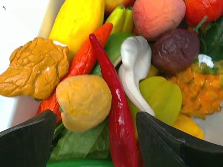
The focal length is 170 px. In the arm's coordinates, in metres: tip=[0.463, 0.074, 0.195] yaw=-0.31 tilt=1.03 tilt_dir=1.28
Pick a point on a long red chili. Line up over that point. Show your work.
Long red chili: at (117, 116)
Where the gripper would land: (95, 113)
Offset right in the image ~ 0.023 m
Offset up in the image ~ -0.002 m
Image right, in the arm's axes = (cos(yaw), sin(yaw)) = (cos(-0.31), sin(-0.31)) = (0.952, -0.305)
Image up, in the arm's axes = (-sin(yaw), cos(yaw)) = (0.305, 0.952)
Move = offset right * image right + offset up * image up = 0.023 * (0.952, -0.305) + (-0.002) * (0.305, 0.952) = (0.021, -0.009) m
Goal = tip + move = (0.463, 0.074) + (0.021, -0.009) = (0.484, 0.065) m
Length of the move = sqrt(0.021**2 + (-0.009)**2) = 0.023 m
Lined up to begin with (within 0.02 m)? 0.023 >= 0.02, so no
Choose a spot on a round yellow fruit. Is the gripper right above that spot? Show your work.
Round yellow fruit: at (84, 101)
Where the gripper would land: (95, 113)
Offset right in the image ~ -0.011 m
Offset up in the image ~ 0.011 m
Image right, in the arm's axes = (cos(yaw), sin(yaw)) = (cos(-0.31), sin(-0.31)) = (0.952, -0.305)
Image up, in the arm's axes = (-sin(yaw), cos(yaw)) = (0.305, 0.952)
Move = offset right * image right + offset up * image up = -0.011 * (0.952, -0.305) + 0.011 * (0.305, 0.952) = (-0.007, 0.014) m
Goal = tip + move = (0.463, 0.074) + (-0.007, 0.014) = (0.456, 0.088) m
Length of the move = sqrt((-0.007)**2 + 0.014**2) = 0.016 m
Lined up (within 0.02 m)? 0.016 < 0.02, so yes
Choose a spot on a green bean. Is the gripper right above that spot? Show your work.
Green bean: at (78, 164)
Where the gripper would land: (95, 113)
Offset right in the image ~ -0.021 m
Offset up in the image ~ -0.058 m
Image right, in the arm's axes = (cos(yaw), sin(yaw)) = (cos(-0.31), sin(-0.31)) = (0.952, -0.305)
Image up, in the arm's axes = (-sin(yaw), cos(yaw)) = (0.305, 0.952)
Move = offset right * image right + offset up * image up = -0.021 * (0.952, -0.305) + (-0.058) * (0.305, 0.952) = (-0.038, -0.049) m
Goal = tip + move = (0.463, 0.074) + (-0.038, -0.049) = (0.425, 0.025) m
Length of the move = sqrt((-0.038)**2 + (-0.049)**2) = 0.062 m
Lined up (within 0.02 m)? 0.062 >= 0.02, so no
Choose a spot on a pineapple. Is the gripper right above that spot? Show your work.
Pineapple: at (204, 87)
Where the gripper would land: (95, 113)
Offset right in the image ~ 0.145 m
Offset up in the image ~ 0.037 m
Image right, in the arm's axes = (cos(yaw), sin(yaw)) = (cos(-0.31), sin(-0.31)) = (0.952, -0.305)
Image up, in the arm's axes = (-sin(yaw), cos(yaw)) = (0.305, 0.952)
Move = offset right * image right + offset up * image up = 0.145 * (0.952, -0.305) + 0.037 * (0.305, 0.952) = (0.149, -0.009) m
Goal = tip + move = (0.463, 0.074) + (0.149, -0.009) = (0.612, 0.065) m
Length of the move = sqrt(0.149**2 + (-0.009)**2) = 0.149 m
Lined up (within 0.02 m)? 0.149 >= 0.02, so no
